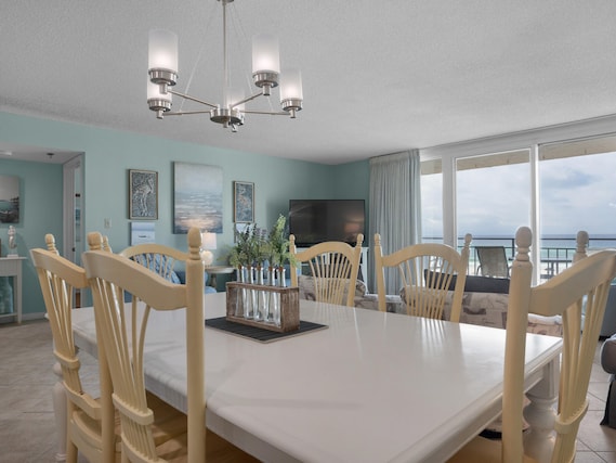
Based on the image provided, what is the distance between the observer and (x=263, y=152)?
21.2 feet

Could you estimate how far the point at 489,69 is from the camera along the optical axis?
10.4ft

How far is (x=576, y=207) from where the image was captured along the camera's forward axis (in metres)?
6.72

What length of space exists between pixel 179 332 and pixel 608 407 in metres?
2.42

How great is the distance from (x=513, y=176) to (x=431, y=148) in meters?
1.53

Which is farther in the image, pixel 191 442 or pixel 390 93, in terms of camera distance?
pixel 390 93

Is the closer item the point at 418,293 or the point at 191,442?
the point at 191,442

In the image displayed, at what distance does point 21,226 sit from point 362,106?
4862mm

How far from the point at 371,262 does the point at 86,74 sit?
4.85 m

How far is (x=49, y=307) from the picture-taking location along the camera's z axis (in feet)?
4.44

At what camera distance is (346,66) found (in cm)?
313

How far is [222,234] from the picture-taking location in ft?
20.0

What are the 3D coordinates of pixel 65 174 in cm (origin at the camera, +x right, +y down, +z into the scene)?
(-347, -82, 594)

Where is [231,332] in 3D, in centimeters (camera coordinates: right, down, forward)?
(-26, 35, 141)

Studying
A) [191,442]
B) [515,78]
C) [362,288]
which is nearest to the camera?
[191,442]

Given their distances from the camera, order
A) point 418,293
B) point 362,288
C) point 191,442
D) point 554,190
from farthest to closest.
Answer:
point 554,190 → point 362,288 → point 418,293 → point 191,442

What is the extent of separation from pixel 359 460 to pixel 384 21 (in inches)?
98.2

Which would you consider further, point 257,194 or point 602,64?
point 257,194

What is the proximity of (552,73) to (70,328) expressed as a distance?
367 cm

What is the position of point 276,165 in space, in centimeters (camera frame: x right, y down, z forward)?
(-52, -111, 684)

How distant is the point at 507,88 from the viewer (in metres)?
3.55

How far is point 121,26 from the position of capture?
8.32ft

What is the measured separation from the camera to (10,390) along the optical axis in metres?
3.01
